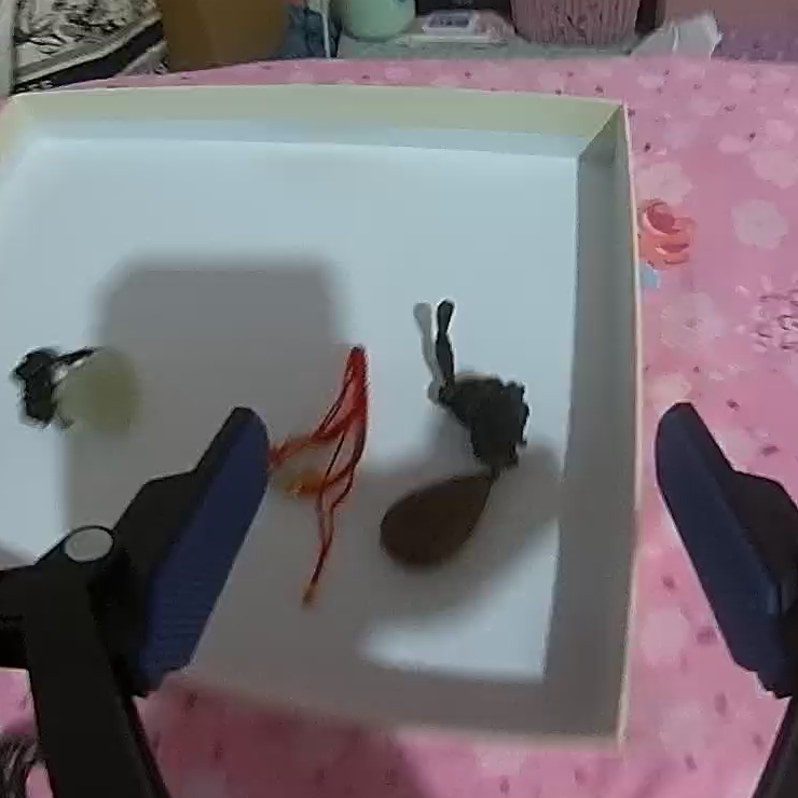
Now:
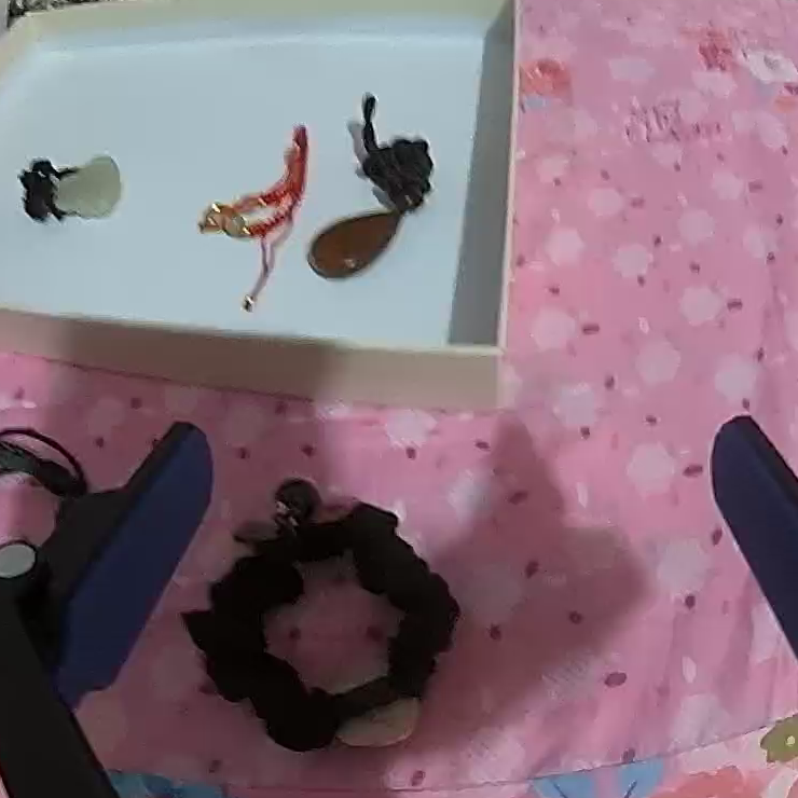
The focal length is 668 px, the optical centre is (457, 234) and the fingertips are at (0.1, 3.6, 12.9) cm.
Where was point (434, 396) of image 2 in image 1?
[532, 739]
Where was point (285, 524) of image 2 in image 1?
out of view
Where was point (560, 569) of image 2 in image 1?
out of view
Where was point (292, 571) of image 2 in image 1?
out of view
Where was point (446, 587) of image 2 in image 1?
out of view
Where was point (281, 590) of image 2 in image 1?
out of view
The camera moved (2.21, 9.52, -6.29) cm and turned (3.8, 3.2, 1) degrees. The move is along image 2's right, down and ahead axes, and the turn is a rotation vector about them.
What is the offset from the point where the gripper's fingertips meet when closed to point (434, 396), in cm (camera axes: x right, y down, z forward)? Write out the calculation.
In image 1: (532, 739)
Lens distortion: too large to triangulate
Estimated depth ≈ 19.2 cm
Right of the camera = (x - centre x) · depth / focal length = (434 - 457) · 19.2 / 668 = -0.7 cm
Down from the camera = (y - centre y) · depth / focal length = (396 - 234) · 19.2 / 668 = 4.7 cm
From the fingertips = (right, down, depth) - fingertips = (-0.7, 4.7, 19.2) - (0.1, 3.6, 12.9) = (-0.8, 1.1, 6.3) cm
Between the fingers? no
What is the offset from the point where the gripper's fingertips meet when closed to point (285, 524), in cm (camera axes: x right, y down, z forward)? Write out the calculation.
In image 1: out of view, so can't triangulate
Estimated depth ≈ 16.1 cm
Right of the camera ≈ -4.6 cm
Down from the camera ≈ 7.7 cm
From the fingertips = (right, down, depth) - fingertips = (-4.6, 7.7, 16.1) - (0.1, 3.6, 12.9) = (-4.7, 4.1, 3.2) cm
Between the fingers? no
